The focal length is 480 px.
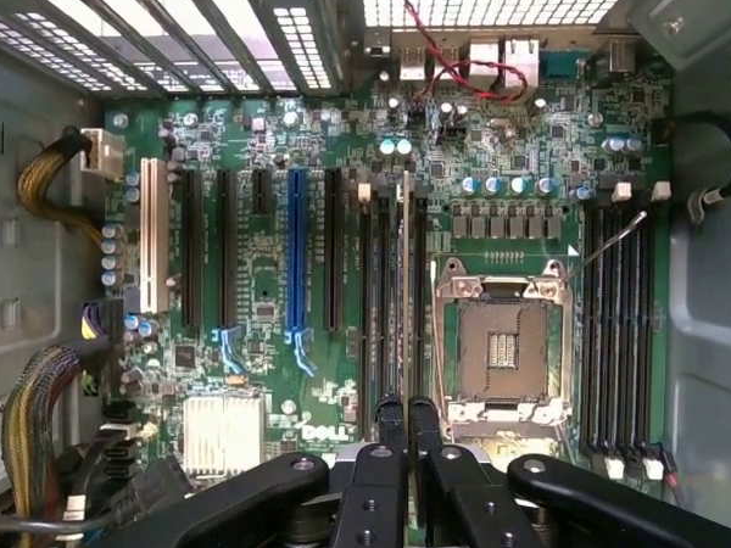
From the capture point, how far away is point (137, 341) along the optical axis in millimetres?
281

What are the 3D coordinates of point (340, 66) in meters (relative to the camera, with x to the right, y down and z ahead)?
(-0.012, -0.102, 0.235)

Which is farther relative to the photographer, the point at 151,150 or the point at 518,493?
the point at 151,150

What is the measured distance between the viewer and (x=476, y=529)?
3.05 inches

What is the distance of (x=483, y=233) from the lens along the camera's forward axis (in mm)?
264

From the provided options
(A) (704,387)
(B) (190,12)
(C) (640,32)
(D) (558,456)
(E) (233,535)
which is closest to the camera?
(E) (233,535)

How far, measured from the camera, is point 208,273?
278mm

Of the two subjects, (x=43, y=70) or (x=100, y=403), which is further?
(x=100, y=403)

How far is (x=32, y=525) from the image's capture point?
199 mm

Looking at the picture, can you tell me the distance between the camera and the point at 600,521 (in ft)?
0.288

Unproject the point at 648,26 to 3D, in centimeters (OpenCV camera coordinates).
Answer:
(12.5, -10.9, 21.0)

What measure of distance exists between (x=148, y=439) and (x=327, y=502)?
0.741ft

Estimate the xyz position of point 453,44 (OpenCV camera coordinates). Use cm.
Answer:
(4.5, -11.8, 24.5)

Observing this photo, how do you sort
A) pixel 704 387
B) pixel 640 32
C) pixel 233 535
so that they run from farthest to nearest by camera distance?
pixel 704 387, pixel 640 32, pixel 233 535

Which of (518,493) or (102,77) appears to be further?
(102,77)

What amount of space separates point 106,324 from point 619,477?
28.9 centimetres

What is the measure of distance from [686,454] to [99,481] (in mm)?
324

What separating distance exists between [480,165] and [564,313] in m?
0.096

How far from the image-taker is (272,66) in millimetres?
235

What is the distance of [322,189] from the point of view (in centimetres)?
27.4

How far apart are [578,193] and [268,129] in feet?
0.579

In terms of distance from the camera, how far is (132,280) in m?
0.280

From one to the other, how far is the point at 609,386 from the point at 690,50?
171 millimetres
